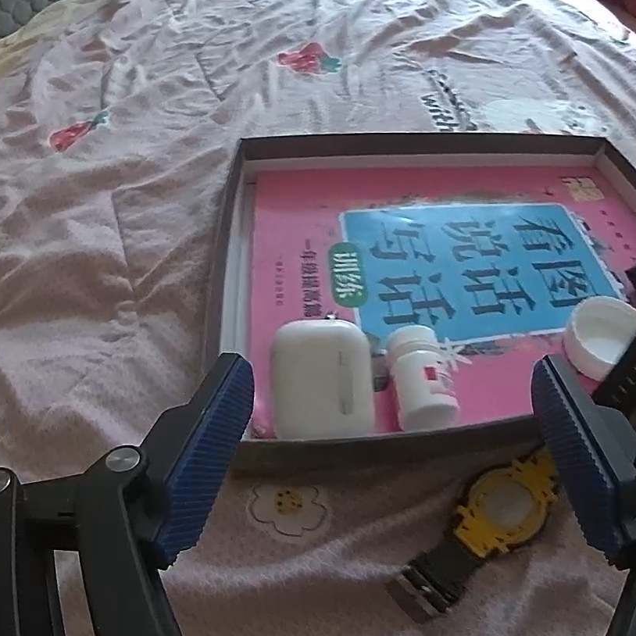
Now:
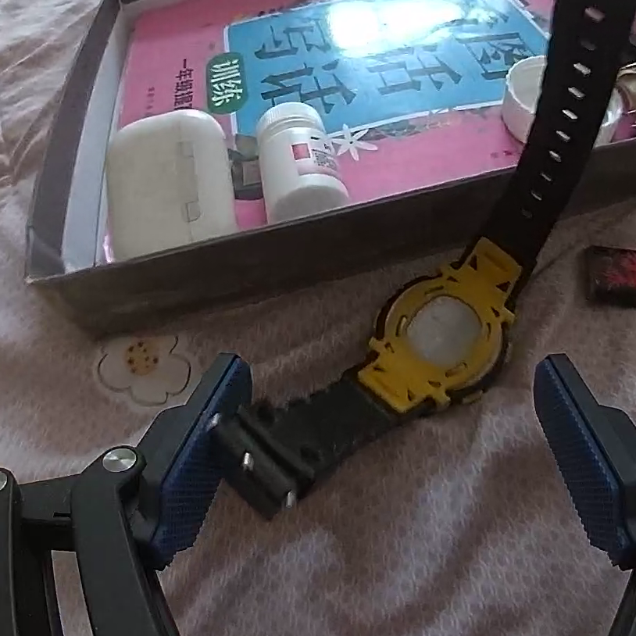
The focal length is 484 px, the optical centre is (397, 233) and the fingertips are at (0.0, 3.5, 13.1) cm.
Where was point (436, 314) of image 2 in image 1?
[504, 493]
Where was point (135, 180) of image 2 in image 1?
[301, 374]
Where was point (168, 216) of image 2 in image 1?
[328, 408]
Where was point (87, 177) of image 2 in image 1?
[230, 340]
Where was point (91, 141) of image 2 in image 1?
[230, 305]
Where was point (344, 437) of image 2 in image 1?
[458, 574]
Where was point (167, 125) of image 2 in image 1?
[329, 335]
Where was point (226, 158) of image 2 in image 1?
[370, 366]
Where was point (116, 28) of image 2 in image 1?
[240, 186]
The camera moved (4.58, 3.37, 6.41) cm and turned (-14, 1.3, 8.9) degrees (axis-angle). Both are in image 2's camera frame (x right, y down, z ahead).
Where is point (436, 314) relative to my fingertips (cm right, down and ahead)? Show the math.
Same point in image 1: (504, 493)
Lens distortion: too large to triangulate
Estimated depth ~ 15.2 cm
Right of the camera = (x - centre x) * depth / focal length = (436 - 397) * 15.2 / 484 = 1.2 cm
Down from the camera = (y - centre y) * depth / focal length = (314 - 233) * 15.2 / 484 = 2.5 cm
Offset = (right, down, depth) - fingertips = (1.2, 2.5, 15.2) - (0.0, 3.5, 13.1) = (1.2, -1.0, 2.1) cm
Between the fingers? no
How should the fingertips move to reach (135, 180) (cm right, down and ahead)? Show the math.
Same point in image 1: (301, 374)
Lens distortion: too large to triangulate
Estimated depth ~ 13.9 cm
Right of the camera ~ -8.4 cm
Down from the camera ~ -1.7 cm
Offset = (right, down, depth) - fingertips = (-8.4, -1.7, 13.9) - (0.0, 3.5, 13.1) = (-8.4, -5.2, 0.8) cm
Between the fingers? no
